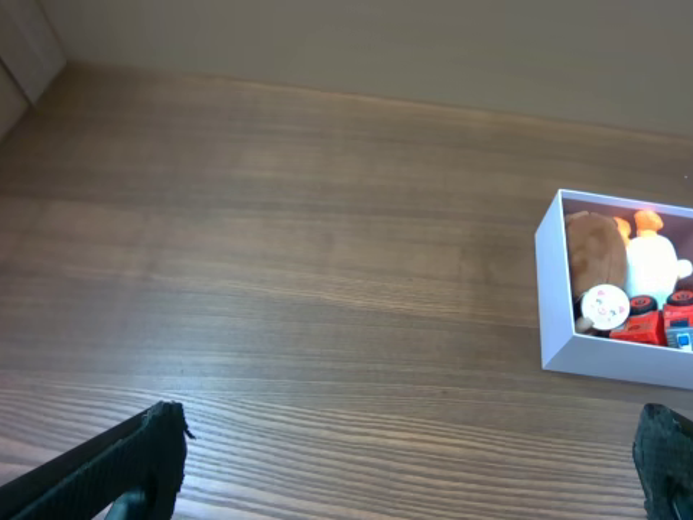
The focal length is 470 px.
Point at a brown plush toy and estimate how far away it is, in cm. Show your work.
Position in the image: (596, 253)
Edges: (593, 213), (600, 283)
Apparent size = √((600 − 593)² + (283 − 213)²) = 70 px
True size ≈ 8.2 cm
Distance = focal length × true size / apparent size = 470 × 8.2 / 70 = 55.1 cm
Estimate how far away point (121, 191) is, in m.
0.60
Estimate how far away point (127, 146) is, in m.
0.64
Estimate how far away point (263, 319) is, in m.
0.52
